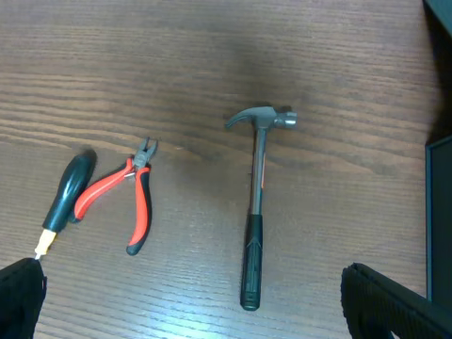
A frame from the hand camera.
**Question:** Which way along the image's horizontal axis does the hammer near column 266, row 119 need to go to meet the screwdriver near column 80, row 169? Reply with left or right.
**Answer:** Left.

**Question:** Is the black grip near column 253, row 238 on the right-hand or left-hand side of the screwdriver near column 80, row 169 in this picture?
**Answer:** Right.

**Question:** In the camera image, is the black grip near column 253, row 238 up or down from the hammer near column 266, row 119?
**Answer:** Down.

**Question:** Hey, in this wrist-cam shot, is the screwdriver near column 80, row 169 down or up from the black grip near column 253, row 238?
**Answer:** Up.

